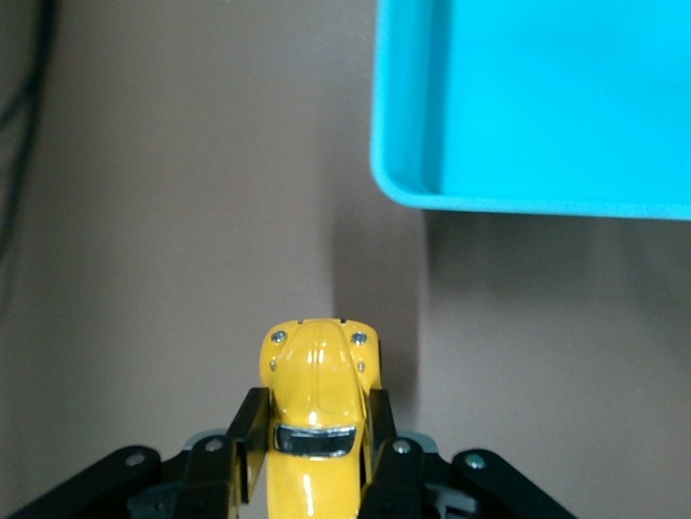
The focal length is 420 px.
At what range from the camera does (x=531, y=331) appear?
22.3cm

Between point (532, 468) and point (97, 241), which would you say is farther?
point (97, 241)

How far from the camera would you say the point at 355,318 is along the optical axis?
242 millimetres

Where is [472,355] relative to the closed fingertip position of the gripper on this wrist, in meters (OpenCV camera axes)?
(0.079, -0.008, 0.067)

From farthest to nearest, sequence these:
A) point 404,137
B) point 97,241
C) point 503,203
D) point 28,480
1. point 28,480
2. point 97,241
3. point 404,137
4. point 503,203

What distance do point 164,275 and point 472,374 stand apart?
19.7 centimetres

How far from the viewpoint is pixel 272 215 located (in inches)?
9.75

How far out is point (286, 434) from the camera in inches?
5.85

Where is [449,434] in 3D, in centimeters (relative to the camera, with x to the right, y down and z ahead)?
(5.8, 9.8, 23.7)

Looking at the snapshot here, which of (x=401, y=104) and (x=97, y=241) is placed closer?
(x=401, y=104)

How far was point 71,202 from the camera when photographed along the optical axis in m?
0.275

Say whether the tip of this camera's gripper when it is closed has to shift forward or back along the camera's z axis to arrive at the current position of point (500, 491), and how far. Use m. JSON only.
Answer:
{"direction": "back", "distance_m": 0.067}

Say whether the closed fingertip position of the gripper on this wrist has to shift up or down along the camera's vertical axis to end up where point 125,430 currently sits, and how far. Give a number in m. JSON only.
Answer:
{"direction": "down", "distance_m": 0.056}

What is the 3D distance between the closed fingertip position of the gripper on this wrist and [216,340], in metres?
0.122

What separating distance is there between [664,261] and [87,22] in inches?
14.21

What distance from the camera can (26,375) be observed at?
11.63 inches

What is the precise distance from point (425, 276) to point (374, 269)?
0.029 metres

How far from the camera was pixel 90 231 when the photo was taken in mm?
274

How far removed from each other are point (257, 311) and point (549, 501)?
0.191 meters

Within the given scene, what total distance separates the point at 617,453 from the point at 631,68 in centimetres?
19.7

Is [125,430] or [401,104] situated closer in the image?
[401,104]

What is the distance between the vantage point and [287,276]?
249 millimetres

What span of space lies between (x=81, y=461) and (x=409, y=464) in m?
0.287

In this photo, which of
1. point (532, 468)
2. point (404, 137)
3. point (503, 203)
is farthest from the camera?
point (532, 468)

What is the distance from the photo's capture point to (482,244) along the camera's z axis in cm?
22.5

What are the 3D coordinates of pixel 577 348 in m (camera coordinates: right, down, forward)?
(0.121, 0.046, 0.219)

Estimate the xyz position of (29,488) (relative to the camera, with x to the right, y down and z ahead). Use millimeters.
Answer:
(-232, 165, 303)
